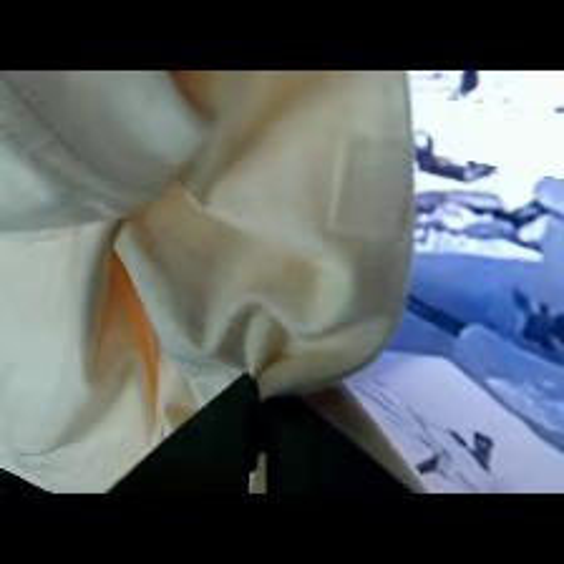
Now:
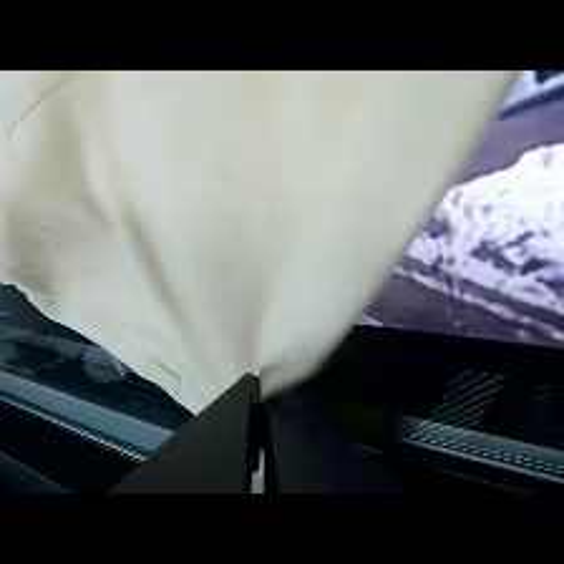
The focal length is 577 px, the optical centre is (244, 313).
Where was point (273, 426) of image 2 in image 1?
on the gripper
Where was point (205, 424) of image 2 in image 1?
on the gripper
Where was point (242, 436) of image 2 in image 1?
on the gripper
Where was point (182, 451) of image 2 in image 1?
on the gripper
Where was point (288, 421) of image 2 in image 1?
on the gripper
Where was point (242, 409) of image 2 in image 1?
on the gripper
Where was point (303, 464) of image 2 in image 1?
on the gripper
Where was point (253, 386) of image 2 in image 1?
on the gripper
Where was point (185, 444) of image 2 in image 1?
on the gripper
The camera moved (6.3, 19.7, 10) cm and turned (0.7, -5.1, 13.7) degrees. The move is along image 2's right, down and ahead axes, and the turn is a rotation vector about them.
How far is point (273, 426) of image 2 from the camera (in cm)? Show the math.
Same point in image 1: it moves with the camera, so can't triangulate
Depth ≈ 12.4 cm
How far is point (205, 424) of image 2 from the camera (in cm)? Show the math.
Same point in image 1: it moves with the camera, so can't triangulate
Depth ≈ 12.9 cm
